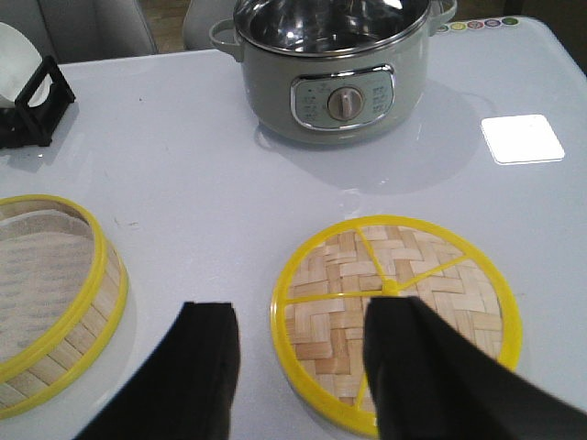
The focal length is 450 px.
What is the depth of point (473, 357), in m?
0.081
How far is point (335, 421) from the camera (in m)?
0.358
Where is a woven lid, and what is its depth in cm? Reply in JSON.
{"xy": [363, 258], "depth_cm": 43.4}
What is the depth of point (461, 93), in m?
0.638
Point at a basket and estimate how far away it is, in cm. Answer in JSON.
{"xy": [64, 281], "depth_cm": 45.1}
